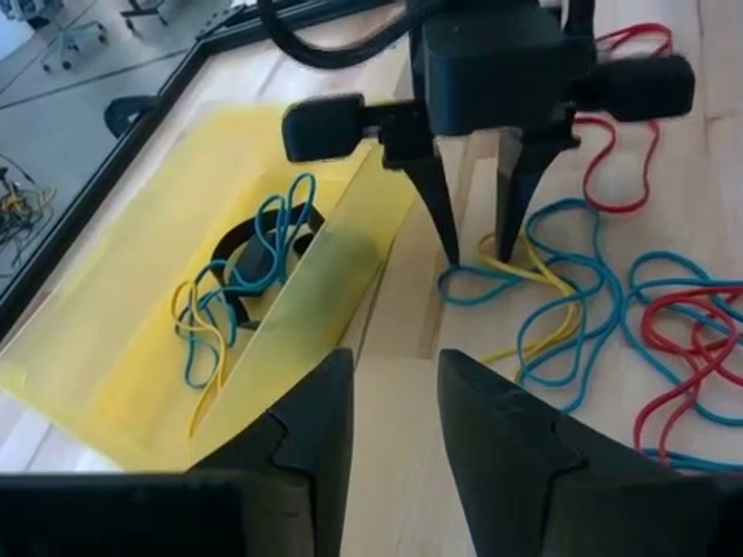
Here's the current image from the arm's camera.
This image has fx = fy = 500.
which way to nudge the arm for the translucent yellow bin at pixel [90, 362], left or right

left

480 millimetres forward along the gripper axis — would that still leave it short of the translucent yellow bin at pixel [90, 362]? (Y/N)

N

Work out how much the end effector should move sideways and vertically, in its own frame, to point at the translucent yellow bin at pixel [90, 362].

left 197 millimetres / down 120 millimetres

